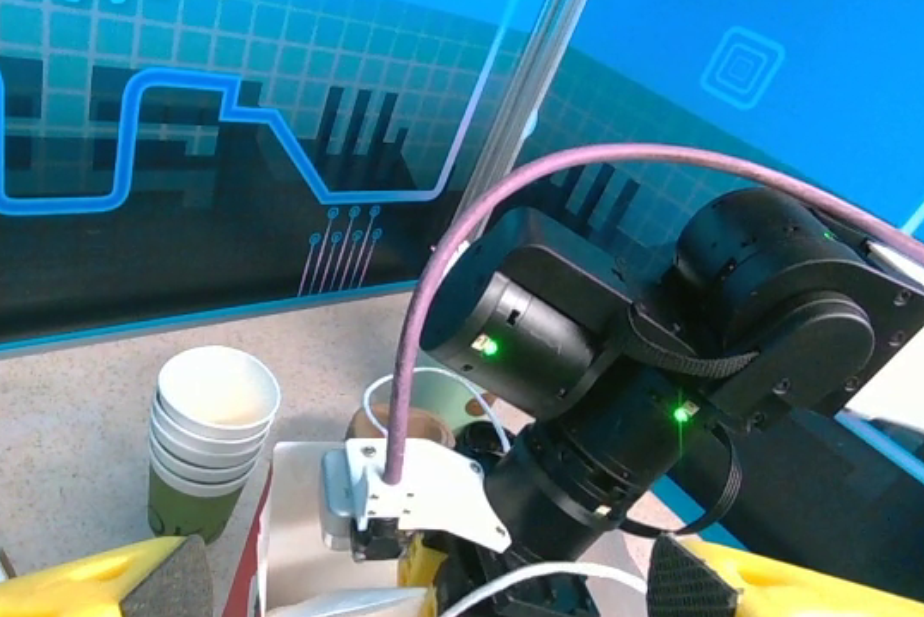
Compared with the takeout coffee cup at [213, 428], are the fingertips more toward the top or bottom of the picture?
bottom

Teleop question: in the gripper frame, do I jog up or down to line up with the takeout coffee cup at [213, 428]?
down

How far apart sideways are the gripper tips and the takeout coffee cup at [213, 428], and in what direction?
0.152m to the left

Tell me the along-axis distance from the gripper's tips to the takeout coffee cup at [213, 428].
0.313m

